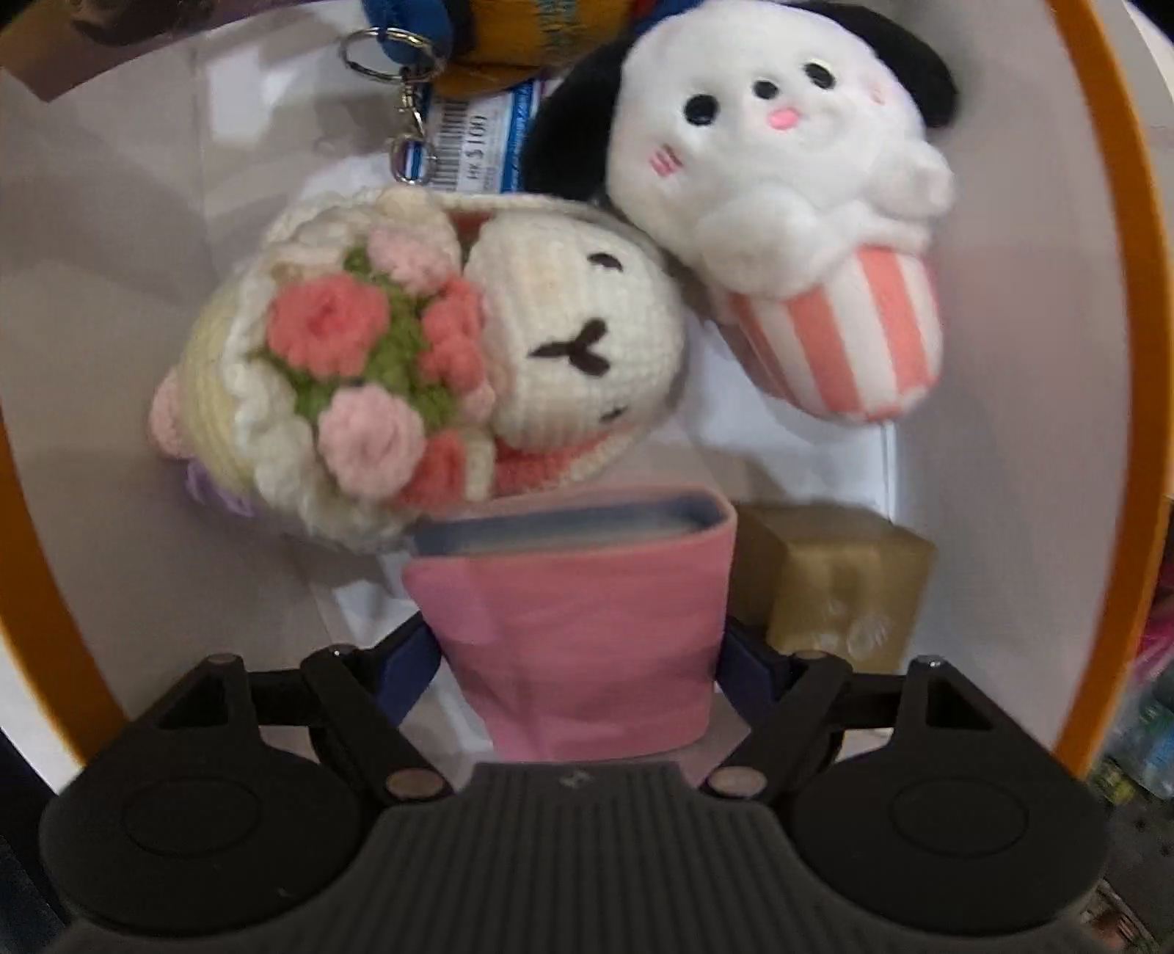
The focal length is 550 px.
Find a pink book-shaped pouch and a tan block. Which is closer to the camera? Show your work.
Pink book-shaped pouch: at (580, 624), depth ≈ 10.4 cm
Tan block: at (837, 580), depth ≈ 14.1 cm
Compare the depths: 10.4 < 14.1
Answer: pink book-shaped pouch
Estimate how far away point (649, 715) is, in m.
0.115
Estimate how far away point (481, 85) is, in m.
0.122
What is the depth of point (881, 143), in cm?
8.7
